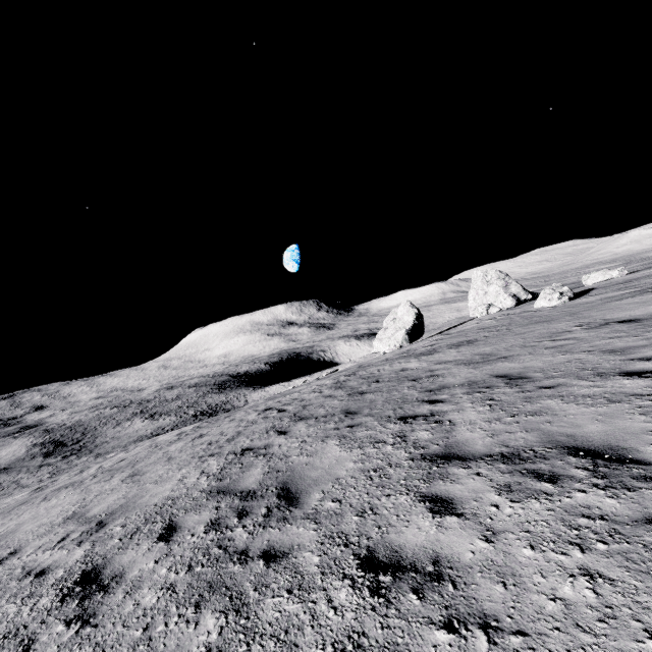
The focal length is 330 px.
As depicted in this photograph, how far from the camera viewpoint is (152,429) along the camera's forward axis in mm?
65000

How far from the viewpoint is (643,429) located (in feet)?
13.2

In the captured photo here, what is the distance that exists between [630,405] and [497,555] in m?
3.52

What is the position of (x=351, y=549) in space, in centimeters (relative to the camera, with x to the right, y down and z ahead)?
(28, 238, 347)

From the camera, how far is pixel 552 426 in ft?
15.7

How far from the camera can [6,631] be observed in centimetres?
382

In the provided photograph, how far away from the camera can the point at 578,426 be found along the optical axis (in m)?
4.57

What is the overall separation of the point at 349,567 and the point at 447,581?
95 centimetres

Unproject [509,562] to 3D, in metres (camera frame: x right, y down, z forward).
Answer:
(1.55, 2.00, 2.75)

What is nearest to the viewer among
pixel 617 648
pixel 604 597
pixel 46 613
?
pixel 617 648

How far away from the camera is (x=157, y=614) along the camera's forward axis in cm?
336

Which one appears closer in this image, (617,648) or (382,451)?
(617,648)

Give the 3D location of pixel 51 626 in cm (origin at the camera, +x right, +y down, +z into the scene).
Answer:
(-309, 338, 367)

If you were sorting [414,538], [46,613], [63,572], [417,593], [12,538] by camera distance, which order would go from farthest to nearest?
[12,538], [63,572], [46,613], [414,538], [417,593]

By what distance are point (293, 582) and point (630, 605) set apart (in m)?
2.67

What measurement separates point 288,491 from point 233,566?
1591 millimetres

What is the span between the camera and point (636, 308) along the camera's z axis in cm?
1162

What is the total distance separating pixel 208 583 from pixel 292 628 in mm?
1375

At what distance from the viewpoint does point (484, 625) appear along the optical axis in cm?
232

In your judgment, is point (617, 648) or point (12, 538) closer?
point (617, 648)

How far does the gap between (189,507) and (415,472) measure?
3996 millimetres

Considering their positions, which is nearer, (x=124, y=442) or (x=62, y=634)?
(x=62, y=634)

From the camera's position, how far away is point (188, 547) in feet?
14.6
